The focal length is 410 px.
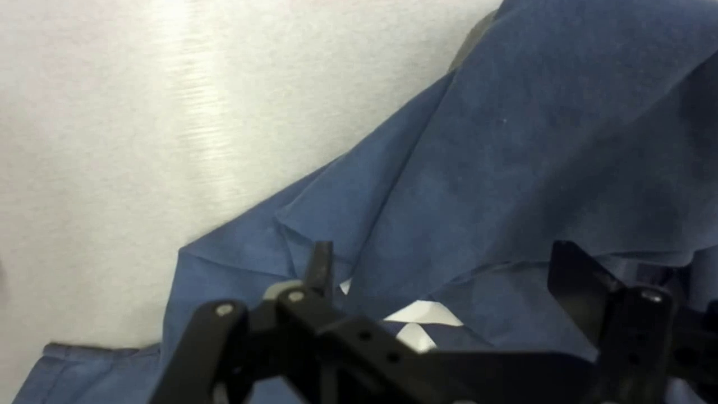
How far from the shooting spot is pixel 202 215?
233 millimetres

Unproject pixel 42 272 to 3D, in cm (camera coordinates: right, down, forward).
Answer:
(-18.3, 4.0, 23.8)

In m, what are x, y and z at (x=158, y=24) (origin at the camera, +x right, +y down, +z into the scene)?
(-0.103, -0.091, 0.211)

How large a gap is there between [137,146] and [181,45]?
0.059 m

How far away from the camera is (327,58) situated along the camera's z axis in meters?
0.216

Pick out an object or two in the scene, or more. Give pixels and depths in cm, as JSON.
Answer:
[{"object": "t-shirt", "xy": [460, 168], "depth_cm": 18.7}]

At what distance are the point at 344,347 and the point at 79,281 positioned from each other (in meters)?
0.221

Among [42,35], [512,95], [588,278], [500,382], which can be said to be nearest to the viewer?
[500,382]

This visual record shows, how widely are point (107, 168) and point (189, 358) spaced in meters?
0.177

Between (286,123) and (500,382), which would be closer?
(500,382)

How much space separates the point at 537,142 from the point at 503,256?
0.058m

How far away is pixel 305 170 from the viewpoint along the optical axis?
0.751 feet

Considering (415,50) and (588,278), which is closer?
(588,278)

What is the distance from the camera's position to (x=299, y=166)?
0.228 metres

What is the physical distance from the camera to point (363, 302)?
0.677 feet

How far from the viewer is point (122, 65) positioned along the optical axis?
21.5cm

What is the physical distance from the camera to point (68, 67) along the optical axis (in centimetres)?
21.4

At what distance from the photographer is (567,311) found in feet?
0.480
